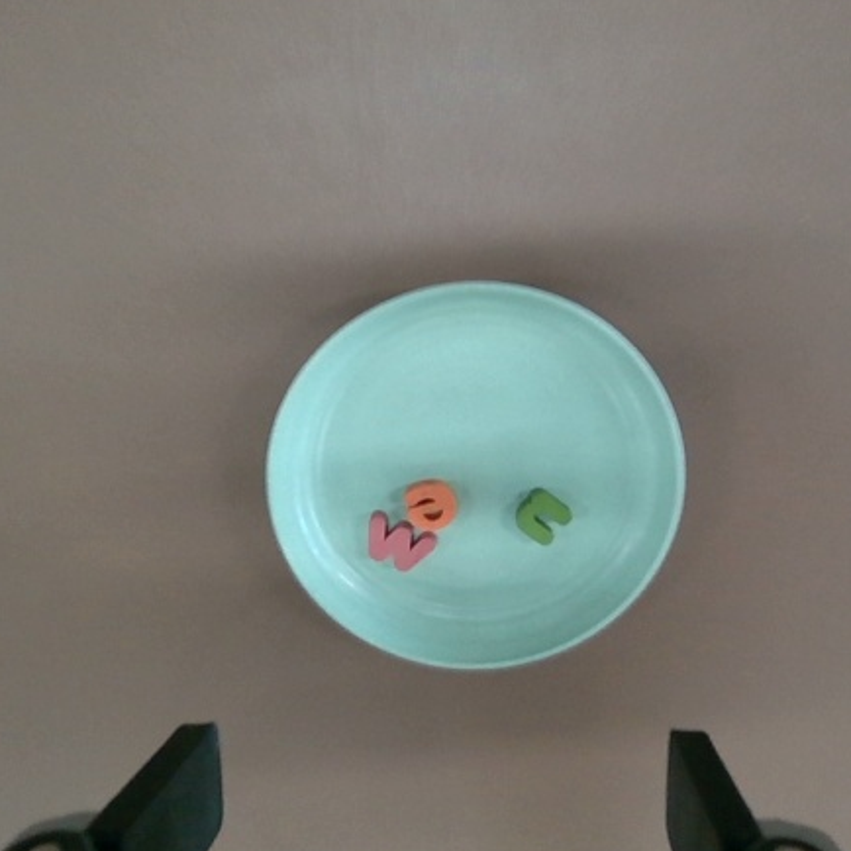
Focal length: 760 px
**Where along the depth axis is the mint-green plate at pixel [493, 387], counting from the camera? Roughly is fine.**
15 in from the camera.

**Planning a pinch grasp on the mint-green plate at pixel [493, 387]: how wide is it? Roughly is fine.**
About 8 in across.

